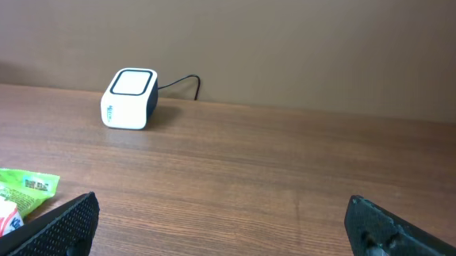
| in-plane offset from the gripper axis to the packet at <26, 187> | 0.249 meters left; 0.150 meters down |
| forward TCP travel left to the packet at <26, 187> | 0.181 meters |
